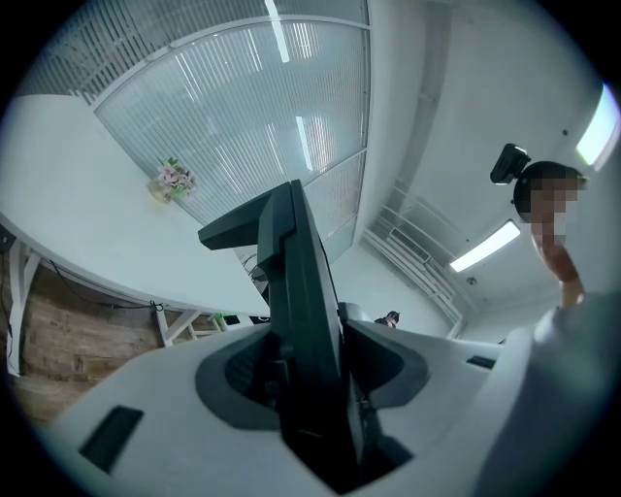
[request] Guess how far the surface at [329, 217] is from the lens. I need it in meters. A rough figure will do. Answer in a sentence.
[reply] The surface at [329, 217] is at a depth of 1.7 meters.
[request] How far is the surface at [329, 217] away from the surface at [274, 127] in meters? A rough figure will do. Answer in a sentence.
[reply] The straight-line distance between the surface at [329, 217] and the surface at [274, 127] is 1.2 meters.
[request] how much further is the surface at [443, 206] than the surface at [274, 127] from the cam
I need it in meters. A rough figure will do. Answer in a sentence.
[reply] The depth gap between the surface at [274, 127] and the farther surface at [443, 206] is 1.2 meters.
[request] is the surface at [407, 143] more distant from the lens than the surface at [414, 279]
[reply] No
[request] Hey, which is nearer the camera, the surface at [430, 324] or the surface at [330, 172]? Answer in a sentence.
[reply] Of the surface at [330, 172] and the surface at [430, 324], the one nearer the lens is the surface at [330, 172].
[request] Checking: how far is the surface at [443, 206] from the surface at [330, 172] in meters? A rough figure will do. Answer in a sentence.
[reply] A straight line from the surface at [443, 206] to the surface at [330, 172] would be 2.1 meters long.
